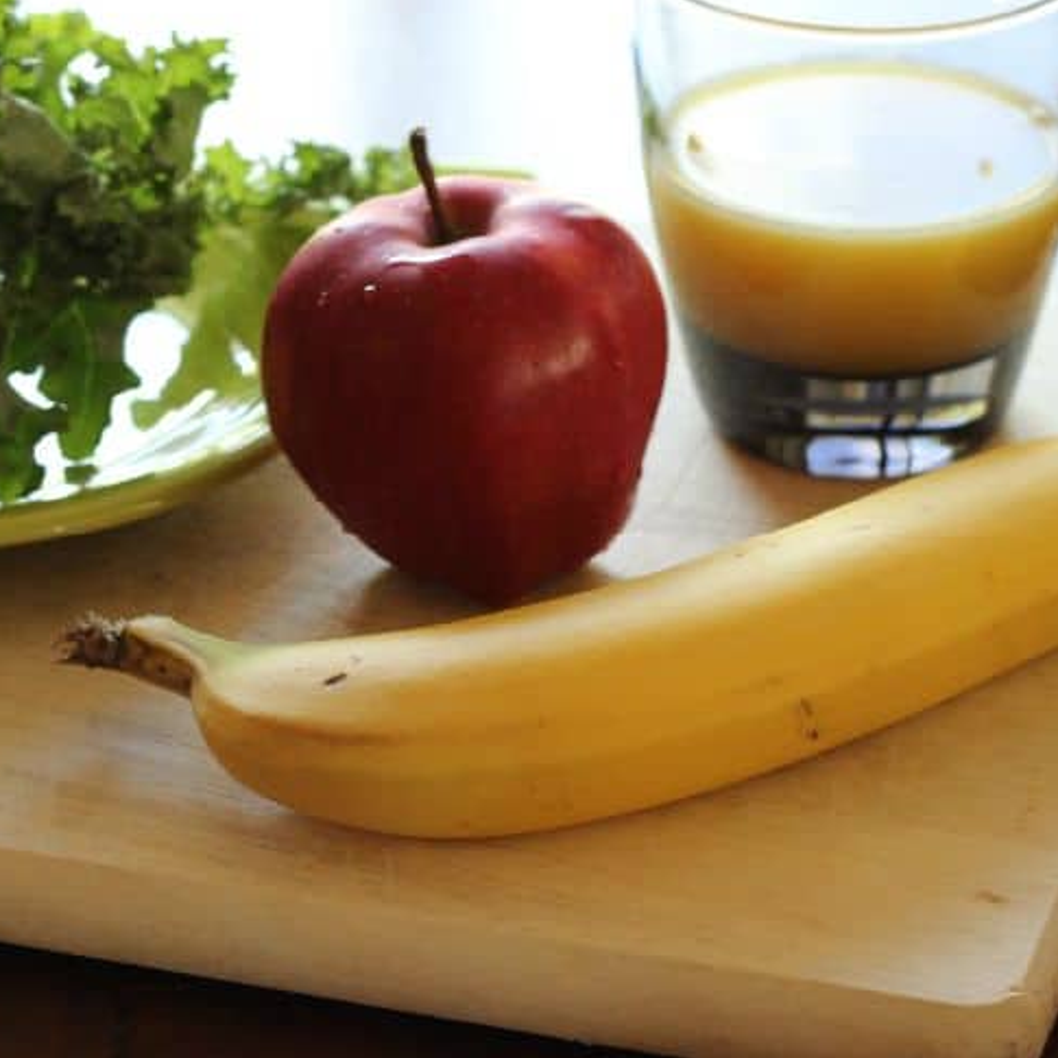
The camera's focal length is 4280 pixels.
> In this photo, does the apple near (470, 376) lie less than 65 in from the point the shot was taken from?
Yes.
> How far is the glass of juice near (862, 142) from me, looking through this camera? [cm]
Approximately 82.1 cm.
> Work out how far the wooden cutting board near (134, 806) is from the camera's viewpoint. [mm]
Approximately 736 mm.
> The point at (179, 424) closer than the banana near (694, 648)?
No.
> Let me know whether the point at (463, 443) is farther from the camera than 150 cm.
No.
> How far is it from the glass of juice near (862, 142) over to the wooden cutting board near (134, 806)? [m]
Approximately 0.202 m.
